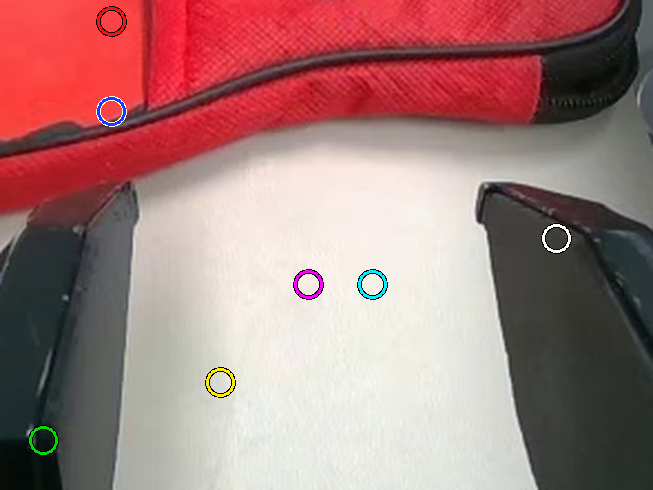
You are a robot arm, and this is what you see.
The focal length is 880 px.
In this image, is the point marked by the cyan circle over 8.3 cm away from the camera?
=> Yes
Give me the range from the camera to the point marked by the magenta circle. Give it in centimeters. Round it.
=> 19
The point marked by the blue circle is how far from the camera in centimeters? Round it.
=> 18
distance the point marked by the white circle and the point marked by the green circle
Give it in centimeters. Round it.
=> 5
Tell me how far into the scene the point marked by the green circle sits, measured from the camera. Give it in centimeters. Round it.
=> 6
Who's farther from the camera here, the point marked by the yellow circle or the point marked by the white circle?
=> point marked by the yellow circle
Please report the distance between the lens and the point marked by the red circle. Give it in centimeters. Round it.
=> 20
